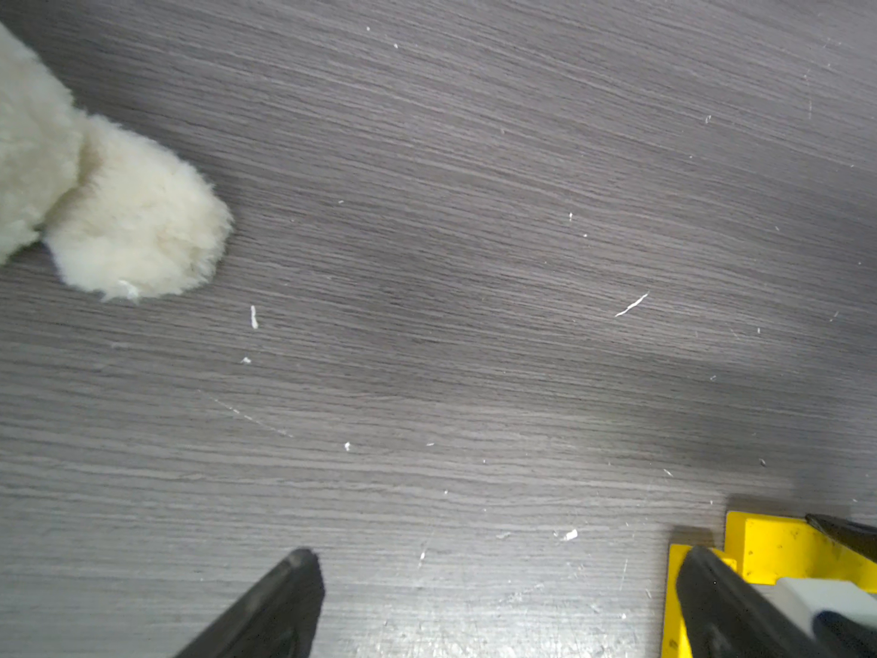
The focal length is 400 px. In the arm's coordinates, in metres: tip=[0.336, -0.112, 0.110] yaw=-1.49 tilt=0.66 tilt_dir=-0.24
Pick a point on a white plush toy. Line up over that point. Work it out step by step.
White plush toy: at (17, 163)
Where the gripper would land: (441, 496)
Offset right in the picture ≈ -0.137 m
Offset up in the picture ≈ 0.107 m
Picture right, in the arm's axes = (cos(yaw), sin(yaw)) = (cos(-1.49), sin(-1.49)) = (0.081, -0.997)
Picture up, in the arm's axes = (-sin(yaw), cos(yaw)) = (0.997, 0.081)
Move = offset right · picture right + offset up · picture up = -0.137 · (0.081, -0.997) + 0.107 · (0.997, 0.081) = (0.096, 0.145) m
Target = tip + move = (0.336, -0.112) + (0.096, 0.145) = (0.432, 0.033) m
Length of the move = √(0.096² + 0.145²) = 0.174 m
Lined up already (within 0.02 m)? 0.174 ≥ 0.02, so no
